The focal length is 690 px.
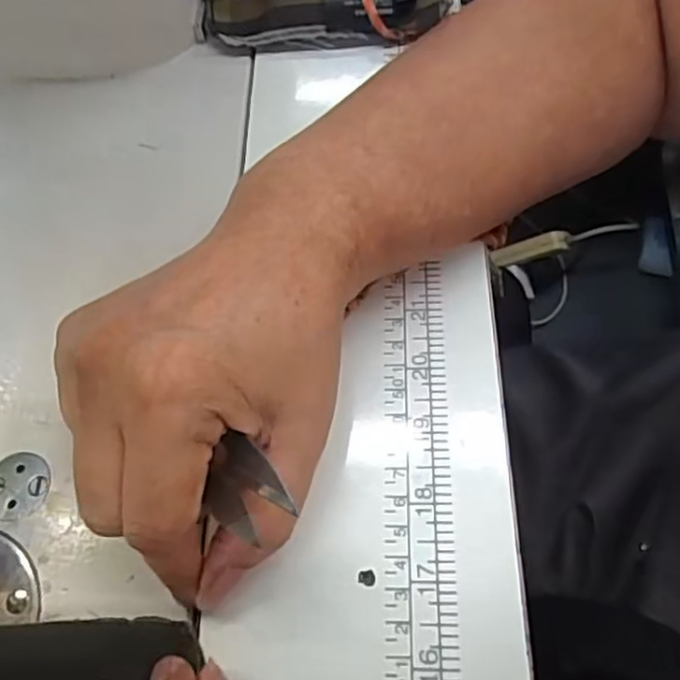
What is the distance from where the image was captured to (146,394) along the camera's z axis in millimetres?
186

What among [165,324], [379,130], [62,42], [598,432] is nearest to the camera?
[165,324]

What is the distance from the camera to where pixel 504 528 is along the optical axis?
23.9cm

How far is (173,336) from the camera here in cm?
19.4

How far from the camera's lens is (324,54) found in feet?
1.115

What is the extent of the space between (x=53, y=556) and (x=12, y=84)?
0.241 metres

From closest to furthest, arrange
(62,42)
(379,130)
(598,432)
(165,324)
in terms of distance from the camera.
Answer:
(165,324)
(379,130)
(62,42)
(598,432)

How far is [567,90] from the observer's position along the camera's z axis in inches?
10.33

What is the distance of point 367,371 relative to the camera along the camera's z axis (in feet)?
0.873

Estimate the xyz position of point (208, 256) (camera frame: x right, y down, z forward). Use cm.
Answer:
(-4.3, -2.8, 22.4)

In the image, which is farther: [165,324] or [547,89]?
[547,89]

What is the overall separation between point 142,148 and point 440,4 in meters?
0.169

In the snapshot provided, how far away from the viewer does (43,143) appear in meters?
0.334

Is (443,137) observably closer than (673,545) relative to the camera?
Yes

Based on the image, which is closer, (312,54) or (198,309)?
(198,309)

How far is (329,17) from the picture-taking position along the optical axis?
0.334 m

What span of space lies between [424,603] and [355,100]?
185 mm

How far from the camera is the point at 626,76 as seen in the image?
27.4 centimetres

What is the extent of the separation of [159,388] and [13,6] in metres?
0.228

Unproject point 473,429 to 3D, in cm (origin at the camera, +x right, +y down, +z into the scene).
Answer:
(4.9, 3.2, 25.3)

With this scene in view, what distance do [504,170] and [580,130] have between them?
4.2 centimetres

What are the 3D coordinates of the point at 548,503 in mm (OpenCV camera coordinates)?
(123, 95, 413)
